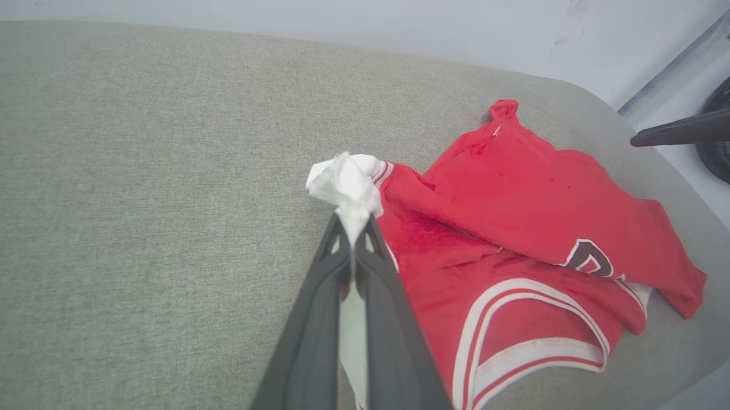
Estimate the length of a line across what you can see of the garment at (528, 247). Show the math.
Real size ~ 23.9 cm
Edges: (466, 134), (596, 370)
Size in pixels = sqrt((596 - 466)**2 + (370 - 134)**2) = 269 px
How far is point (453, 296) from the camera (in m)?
0.204
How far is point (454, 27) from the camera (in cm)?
63.2
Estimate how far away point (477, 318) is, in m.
0.198
